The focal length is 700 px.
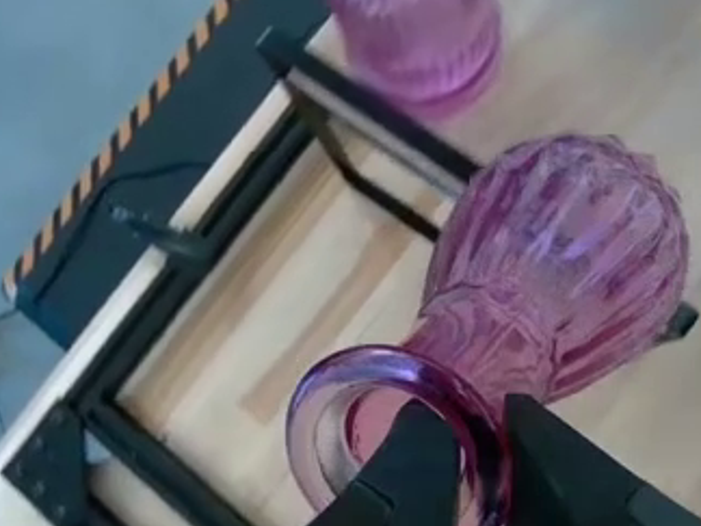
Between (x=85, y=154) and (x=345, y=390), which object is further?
(x=85, y=154)

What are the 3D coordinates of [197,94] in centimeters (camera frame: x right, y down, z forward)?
(-29.8, -33.3, 145.2)

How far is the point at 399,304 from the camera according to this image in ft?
1.446

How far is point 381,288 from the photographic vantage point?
1.460ft

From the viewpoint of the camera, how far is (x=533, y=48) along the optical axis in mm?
299

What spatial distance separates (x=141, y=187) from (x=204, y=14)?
15.01 inches

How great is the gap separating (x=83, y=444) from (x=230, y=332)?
113mm

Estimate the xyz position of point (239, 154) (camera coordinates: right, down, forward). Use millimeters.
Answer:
(-72, -70, 476)

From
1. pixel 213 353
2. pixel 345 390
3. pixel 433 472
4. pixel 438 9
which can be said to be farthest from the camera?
pixel 213 353

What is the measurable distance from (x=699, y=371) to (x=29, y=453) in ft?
1.358

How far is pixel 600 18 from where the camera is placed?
29.4 centimetres

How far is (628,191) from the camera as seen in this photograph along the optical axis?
0.169m

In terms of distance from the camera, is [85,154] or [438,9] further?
[85,154]

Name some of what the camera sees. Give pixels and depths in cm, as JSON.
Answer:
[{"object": "pink vase", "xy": [559, 280], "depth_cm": 15.0}]

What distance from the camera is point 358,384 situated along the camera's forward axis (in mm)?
107

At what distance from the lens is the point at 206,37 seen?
147.2cm

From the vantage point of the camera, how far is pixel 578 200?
162 mm

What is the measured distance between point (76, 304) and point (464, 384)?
1.454m
